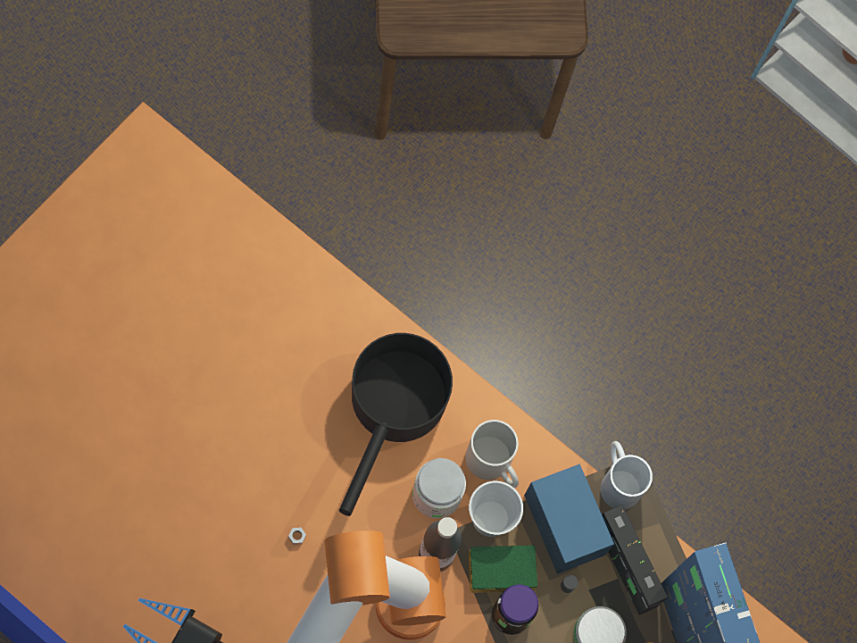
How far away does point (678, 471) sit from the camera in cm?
426.1

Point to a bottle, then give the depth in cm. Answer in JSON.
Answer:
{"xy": [441, 541], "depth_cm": 311.9}

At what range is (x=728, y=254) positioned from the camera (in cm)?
442.5

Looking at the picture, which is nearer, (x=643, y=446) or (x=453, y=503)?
(x=453, y=503)

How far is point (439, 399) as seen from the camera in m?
3.38

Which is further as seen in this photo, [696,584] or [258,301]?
[258,301]

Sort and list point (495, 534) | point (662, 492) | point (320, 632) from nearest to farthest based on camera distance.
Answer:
1. point (320, 632)
2. point (495, 534)
3. point (662, 492)

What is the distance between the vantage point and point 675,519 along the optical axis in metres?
4.23

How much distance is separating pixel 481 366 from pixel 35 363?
48.75 inches

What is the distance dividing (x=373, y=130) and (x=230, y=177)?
1.02 meters

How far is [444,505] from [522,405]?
1.07 m

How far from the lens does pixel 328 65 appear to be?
14.746 feet

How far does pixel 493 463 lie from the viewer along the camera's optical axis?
10.652ft

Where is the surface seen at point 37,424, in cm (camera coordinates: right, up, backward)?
(-66.3, -17.5, -331.6)

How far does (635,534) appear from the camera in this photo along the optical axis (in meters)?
3.24

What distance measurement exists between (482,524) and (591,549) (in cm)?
20.4

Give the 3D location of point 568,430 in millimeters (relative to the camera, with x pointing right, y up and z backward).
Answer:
(305, -237, -4271)

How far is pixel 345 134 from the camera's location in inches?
175.03

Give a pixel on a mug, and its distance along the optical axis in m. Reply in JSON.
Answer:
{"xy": [493, 452], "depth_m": 3.356}
